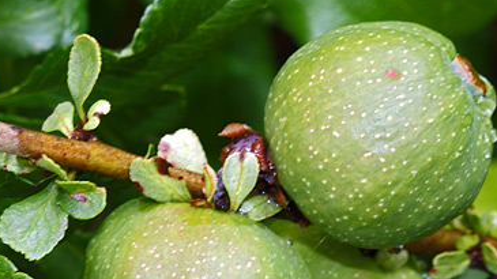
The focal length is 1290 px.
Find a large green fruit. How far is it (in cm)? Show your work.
Position in the image: (379, 131)
Edges: (278, 74), (477, 191)
Span in pixels = √((477 - 278)² + (191 - 74)²) = 231 px
Physical span ≈ 4.0 cm
Distance from the camera = focal length × physical span / span in pixels = 1290 × 4.0 / 231 = 22.3 cm
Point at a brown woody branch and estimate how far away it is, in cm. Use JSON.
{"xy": [117, 168], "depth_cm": 23.3}
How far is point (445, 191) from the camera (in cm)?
22.6
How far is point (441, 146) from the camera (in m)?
0.222
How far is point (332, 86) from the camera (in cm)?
22.4
